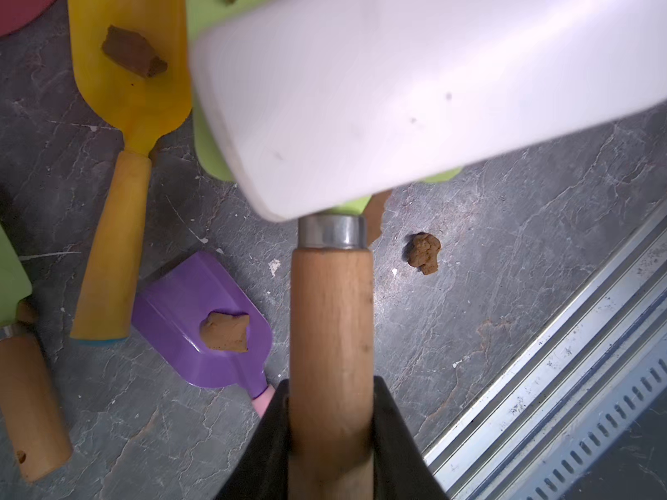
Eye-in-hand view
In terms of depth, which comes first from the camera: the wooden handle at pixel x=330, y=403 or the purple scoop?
the wooden handle
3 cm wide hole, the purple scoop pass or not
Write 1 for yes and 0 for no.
0
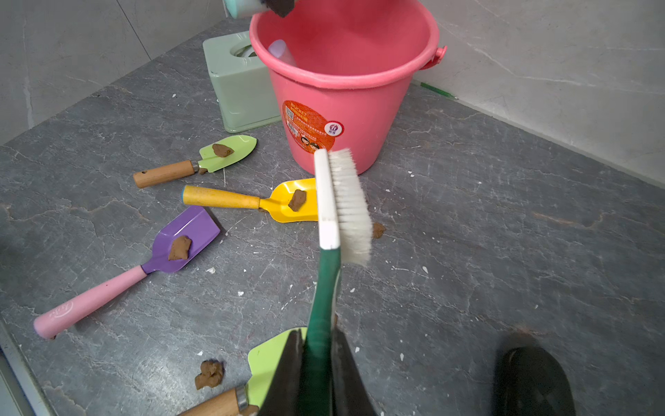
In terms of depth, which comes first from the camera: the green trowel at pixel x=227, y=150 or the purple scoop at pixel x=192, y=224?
the purple scoop
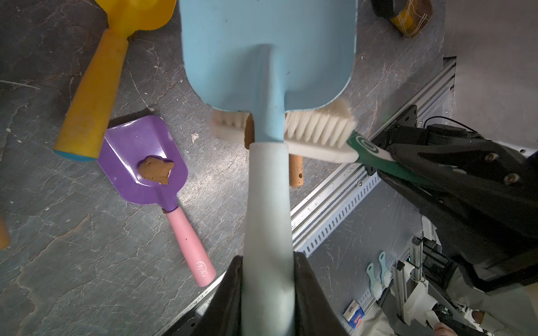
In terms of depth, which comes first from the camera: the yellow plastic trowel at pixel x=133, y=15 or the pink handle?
the yellow plastic trowel
